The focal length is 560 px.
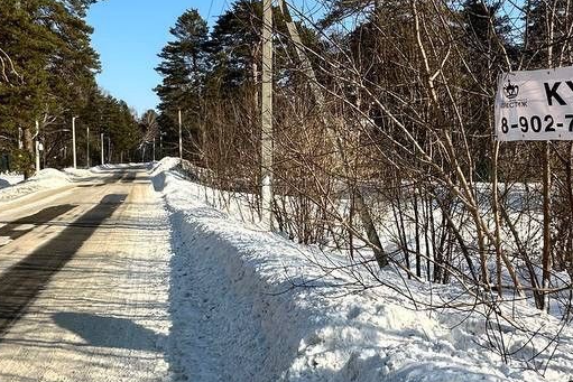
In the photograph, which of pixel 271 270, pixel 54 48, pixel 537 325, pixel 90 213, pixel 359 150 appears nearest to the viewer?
pixel 537 325

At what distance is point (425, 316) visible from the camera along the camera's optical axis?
380cm

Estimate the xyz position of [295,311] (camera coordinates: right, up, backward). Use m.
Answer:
(0.08, -0.89, -4.23)

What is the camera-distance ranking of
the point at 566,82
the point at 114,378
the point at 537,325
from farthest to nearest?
the point at 114,378 → the point at 537,325 → the point at 566,82

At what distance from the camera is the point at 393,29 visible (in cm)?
485

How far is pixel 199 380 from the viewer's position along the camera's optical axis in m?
4.29

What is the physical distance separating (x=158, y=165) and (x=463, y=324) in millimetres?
45882

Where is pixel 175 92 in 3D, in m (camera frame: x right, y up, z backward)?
(-9.85, 9.08, -53.73)

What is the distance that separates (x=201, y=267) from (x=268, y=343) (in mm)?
3988

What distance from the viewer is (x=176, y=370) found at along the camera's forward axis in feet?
14.8

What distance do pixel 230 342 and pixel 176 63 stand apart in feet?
174

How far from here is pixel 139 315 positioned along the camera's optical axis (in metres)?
6.08

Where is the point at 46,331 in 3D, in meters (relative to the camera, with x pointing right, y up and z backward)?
(-2.12, -1.26, -5.57)

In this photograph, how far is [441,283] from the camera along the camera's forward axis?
5416 mm

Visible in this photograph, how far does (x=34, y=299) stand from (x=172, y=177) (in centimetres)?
2424

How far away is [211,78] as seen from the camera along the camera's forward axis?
28218 mm

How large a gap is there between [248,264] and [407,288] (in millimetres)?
2442

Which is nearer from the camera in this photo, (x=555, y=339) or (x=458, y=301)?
(x=555, y=339)

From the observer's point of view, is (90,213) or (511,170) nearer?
(511,170)

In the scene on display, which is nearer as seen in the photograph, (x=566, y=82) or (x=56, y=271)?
(x=566, y=82)

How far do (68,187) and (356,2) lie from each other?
2984 cm

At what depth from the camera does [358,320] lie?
12.0ft

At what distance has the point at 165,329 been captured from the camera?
5.57 meters
